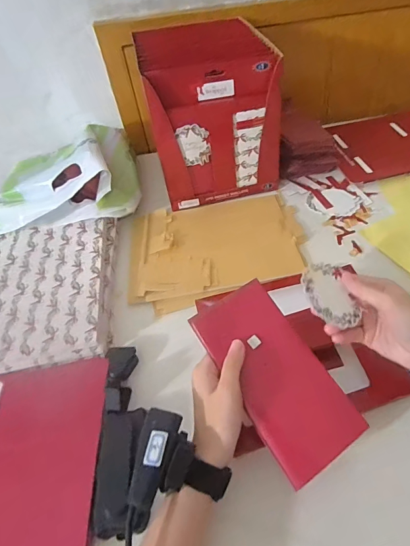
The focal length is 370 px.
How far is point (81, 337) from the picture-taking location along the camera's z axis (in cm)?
48.3

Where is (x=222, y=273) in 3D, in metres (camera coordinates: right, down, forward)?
(0.027, -0.001, 0.547)

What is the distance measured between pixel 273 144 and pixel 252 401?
41.4 centimetres

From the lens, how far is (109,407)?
43.4 centimetres

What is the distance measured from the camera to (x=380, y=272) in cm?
51.7

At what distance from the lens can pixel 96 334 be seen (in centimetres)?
48.6

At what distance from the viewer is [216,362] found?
14.73 inches

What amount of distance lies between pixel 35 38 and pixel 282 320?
0.686 meters

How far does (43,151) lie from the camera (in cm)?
83.8

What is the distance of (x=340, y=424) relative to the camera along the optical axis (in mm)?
350

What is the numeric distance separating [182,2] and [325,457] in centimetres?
74.8

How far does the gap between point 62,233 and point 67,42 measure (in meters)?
0.377

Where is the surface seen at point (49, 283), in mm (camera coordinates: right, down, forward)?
(-218, 13, 549)

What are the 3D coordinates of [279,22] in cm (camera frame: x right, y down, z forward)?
(15.2, -51.1, 69.4)

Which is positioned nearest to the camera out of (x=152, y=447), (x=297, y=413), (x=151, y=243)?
(x=152, y=447)

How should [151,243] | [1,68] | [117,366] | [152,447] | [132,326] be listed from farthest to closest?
[1,68]
[151,243]
[132,326]
[117,366]
[152,447]

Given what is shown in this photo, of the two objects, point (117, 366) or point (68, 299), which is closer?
point (117, 366)

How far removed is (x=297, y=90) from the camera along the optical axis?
30.76 inches

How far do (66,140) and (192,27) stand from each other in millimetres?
367

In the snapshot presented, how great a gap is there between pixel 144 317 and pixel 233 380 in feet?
0.702

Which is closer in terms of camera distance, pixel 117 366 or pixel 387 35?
pixel 117 366

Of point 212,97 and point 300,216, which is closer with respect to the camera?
point 212,97

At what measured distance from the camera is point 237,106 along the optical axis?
1.778 ft
